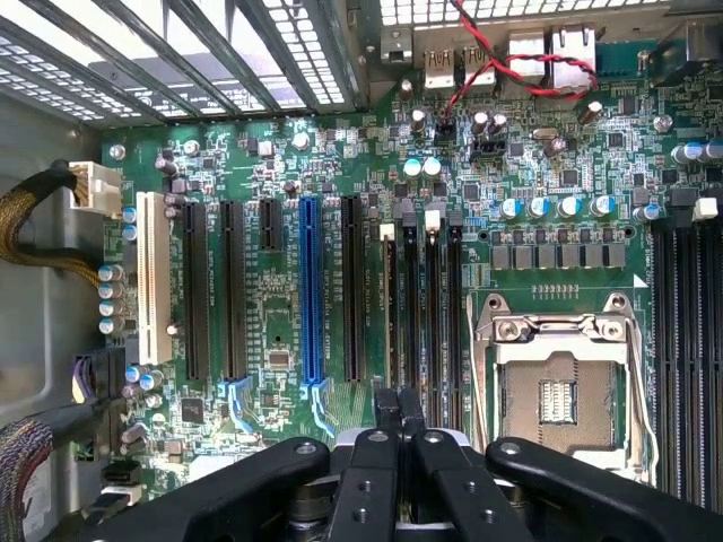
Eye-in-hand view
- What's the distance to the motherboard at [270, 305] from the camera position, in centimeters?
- 22.6 centimeters.
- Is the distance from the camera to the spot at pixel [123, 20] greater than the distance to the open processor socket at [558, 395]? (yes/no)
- no
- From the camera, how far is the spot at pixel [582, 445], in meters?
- It's about 0.205 meters away.
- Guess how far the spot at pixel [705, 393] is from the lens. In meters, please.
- 0.200 meters.
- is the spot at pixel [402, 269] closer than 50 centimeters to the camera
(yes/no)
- yes
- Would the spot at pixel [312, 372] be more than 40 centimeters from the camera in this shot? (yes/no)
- no
